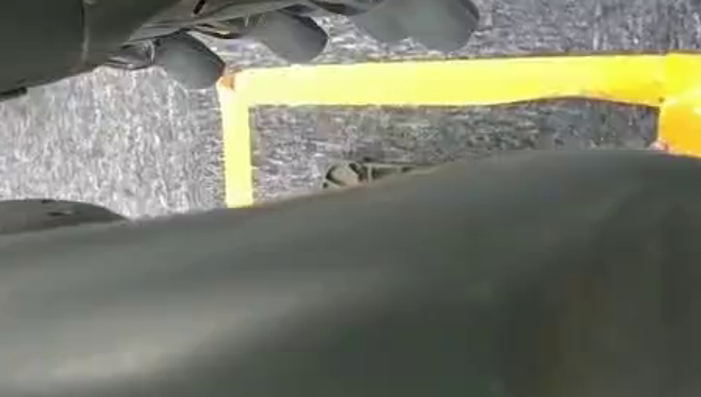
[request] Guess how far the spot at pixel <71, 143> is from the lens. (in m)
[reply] approx. 1.053 m
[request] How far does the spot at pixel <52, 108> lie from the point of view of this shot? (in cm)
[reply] approx. 106.3 cm
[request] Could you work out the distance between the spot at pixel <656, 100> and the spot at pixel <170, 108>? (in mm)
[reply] approx. 606 mm
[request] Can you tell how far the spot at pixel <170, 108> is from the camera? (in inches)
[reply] approx. 36.1 in
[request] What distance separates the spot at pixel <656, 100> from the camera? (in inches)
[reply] approx. 23.4 in
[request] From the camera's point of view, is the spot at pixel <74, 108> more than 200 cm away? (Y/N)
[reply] N
